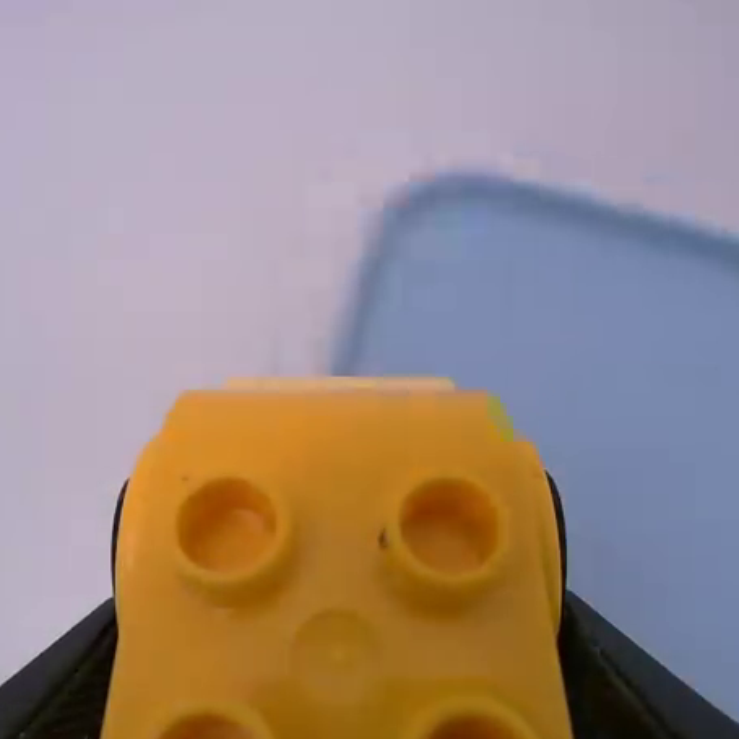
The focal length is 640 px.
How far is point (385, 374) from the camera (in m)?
0.19
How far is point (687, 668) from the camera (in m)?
0.16
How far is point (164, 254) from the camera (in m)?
0.21
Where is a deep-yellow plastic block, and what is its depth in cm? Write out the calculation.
Position in the image: (340, 580)
Endpoints: (116, 579), (561, 579)
Span in the image = 561 − 116 = 445 px
True span ≈ 4.9 cm
Distance = focal length × true span / span in the image = 640 × 4.9 / 445 = 7.0 cm
